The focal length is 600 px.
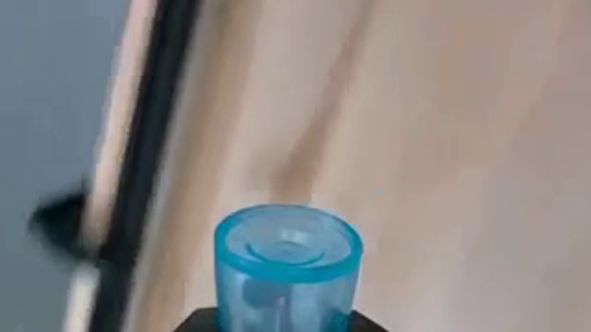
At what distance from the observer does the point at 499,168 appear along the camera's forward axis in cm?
31.5

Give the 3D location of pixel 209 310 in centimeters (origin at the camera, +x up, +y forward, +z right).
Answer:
(-2.5, 10.0, -1.5)

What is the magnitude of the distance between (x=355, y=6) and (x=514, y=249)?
0.490ft

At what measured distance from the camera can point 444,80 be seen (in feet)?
1.028

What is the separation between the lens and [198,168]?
0.356 meters

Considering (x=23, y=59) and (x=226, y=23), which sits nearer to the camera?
(x=226, y=23)

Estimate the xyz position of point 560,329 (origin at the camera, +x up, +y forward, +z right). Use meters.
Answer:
(-0.086, 0.320, 0.138)

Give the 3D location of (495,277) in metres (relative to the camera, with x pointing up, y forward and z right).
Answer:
(-0.060, 0.324, 0.106)

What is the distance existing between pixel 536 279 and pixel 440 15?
0.143m

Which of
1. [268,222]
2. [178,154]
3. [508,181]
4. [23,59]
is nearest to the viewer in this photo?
[268,222]

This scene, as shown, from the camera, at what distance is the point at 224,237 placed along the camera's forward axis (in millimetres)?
90

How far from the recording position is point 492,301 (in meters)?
0.327

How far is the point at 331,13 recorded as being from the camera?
0.321 metres

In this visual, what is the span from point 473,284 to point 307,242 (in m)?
0.261

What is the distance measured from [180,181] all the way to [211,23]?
0.094 metres

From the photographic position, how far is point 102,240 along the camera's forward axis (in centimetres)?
36.2

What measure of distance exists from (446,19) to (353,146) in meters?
0.076

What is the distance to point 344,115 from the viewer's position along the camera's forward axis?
1.077 feet

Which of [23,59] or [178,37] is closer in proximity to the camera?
[178,37]

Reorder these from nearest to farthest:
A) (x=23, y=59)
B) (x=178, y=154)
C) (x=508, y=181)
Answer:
(x=508, y=181)
(x=178, y=154)
(x=23, y=59)

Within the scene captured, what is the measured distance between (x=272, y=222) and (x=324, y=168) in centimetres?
24.2

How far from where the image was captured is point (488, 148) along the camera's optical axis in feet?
1.031

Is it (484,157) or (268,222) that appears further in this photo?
(484,157)
